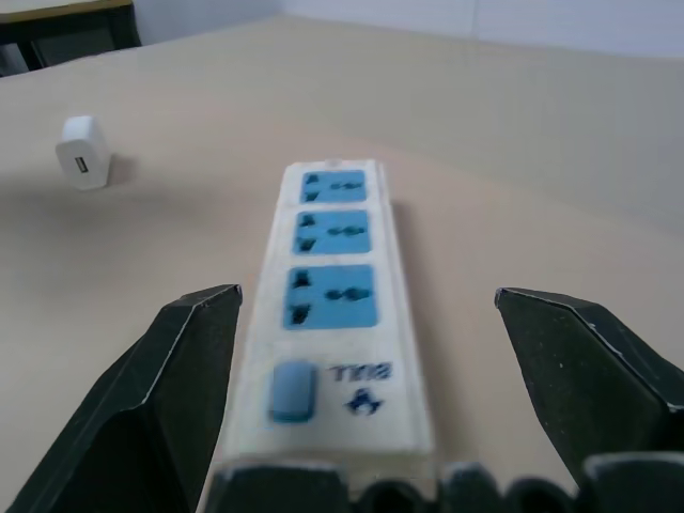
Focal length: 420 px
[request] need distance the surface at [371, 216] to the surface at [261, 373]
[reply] 10.0 centimeters
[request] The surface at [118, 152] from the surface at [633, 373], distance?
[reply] 41.0 centimeters
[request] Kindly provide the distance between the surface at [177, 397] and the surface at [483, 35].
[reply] 70.5 centimeters
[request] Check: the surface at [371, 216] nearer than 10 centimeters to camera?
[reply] no
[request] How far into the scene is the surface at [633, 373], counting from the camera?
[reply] 6.2 centimeters
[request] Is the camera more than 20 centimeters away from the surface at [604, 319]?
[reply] no
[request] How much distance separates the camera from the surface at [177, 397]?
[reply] 6.5 centimeters
